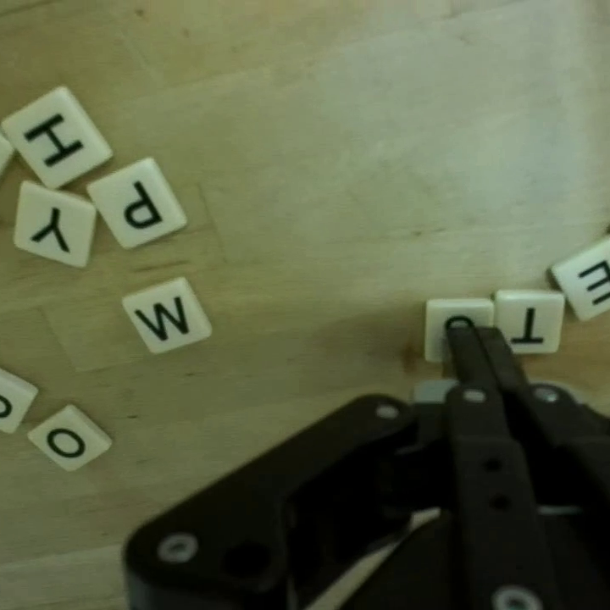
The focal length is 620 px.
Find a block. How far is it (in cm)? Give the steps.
Location: (50, 130)
Edge pixels: (25, 160), (89, 117)
Span in the image = sqrt((89 - 25)**2 + (160 - 117)**2) = 77 px
Actual span ~ 2.0 cm
Depth = focal length * actual span / span in the image = 620 * 2.0 / 77 = 16.1 cm
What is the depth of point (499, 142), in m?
0.153
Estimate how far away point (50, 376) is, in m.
0.186
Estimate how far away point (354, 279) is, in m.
0.170
